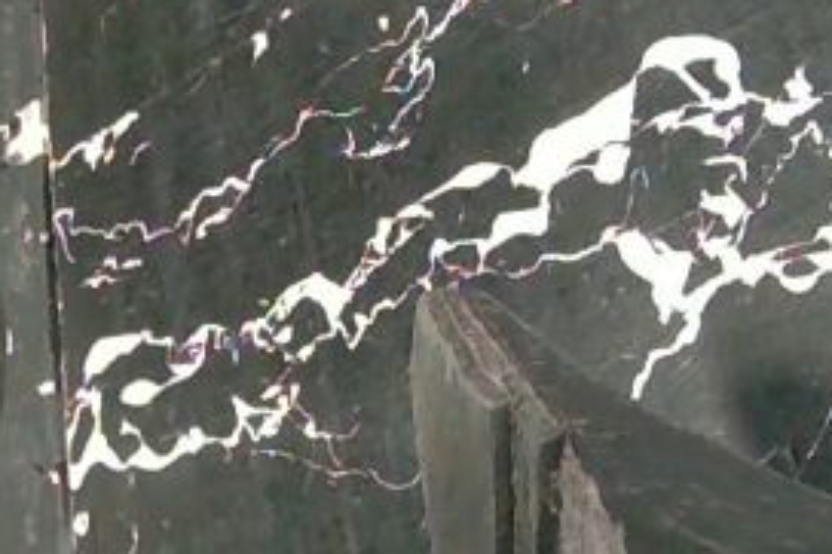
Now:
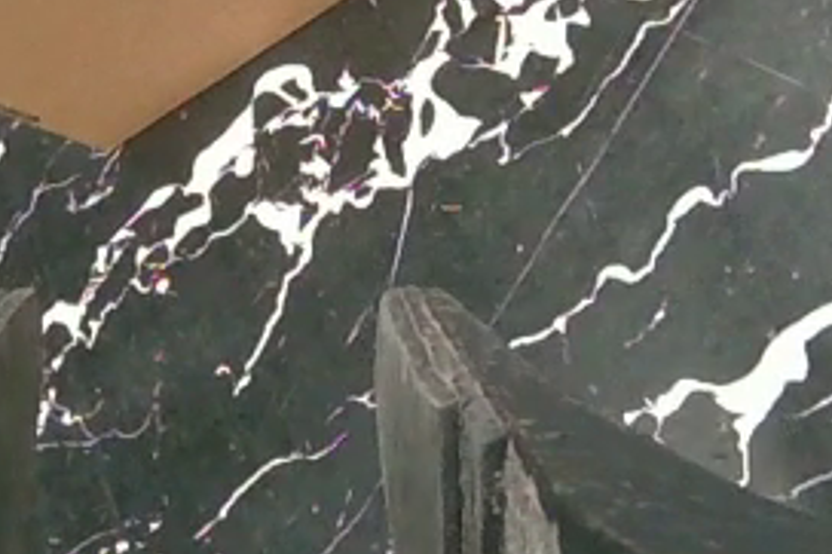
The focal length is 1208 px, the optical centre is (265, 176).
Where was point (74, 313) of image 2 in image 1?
[336, 296]
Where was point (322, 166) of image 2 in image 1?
[737, 208]
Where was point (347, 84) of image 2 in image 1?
[799, 92]
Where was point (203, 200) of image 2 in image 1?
[539, 200]
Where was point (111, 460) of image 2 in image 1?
[362, 508]
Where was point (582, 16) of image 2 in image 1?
out of view
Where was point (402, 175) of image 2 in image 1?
out of view
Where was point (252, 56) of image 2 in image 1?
[645, 6]
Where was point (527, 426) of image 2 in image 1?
on the gripper
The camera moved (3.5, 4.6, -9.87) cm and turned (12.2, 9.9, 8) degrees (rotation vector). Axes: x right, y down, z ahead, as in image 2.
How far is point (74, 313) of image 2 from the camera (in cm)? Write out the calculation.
In image 1: (336, 296)
Lens distortion: small
Without the rotation = (336, 296) rotated by (-12.2, -9.9, -8) degrees = (160, 569)
Disparity in y = 569 − 313 = 256 px
Pixels from centre = 569 − 176 = 393 px
Depth = (focal length × move down − pixels from centre × move ahead) ÷ disparity = (1208 × 4.6 − 393 × (-9.87)) ÷ 256 = (5556.8 − (-3878.91)) ÷ 256 = 9435.71 ÷ 256 = 36.9 cm
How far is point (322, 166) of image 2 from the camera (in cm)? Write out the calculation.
In image 1: (737, 208)
Lens distortion: small
Without the rotation = (737, 208) rotated by (-12.2, -9.9, -8) degrees = (535, 411)
Disparity in y = 411 − 166 = 245 px
Pixels from centre = 411 − 176 = 235 px
Depth = (focal length × move down − pixels from centre × move ahead) ÷ disparity = (1208 × 4.6 − 235 × (-9.87)) ÷ 245 = (5556.8 − (-2319.45)) ÷ 245 = 7876.25 ÷ 245 = 32.1 cm
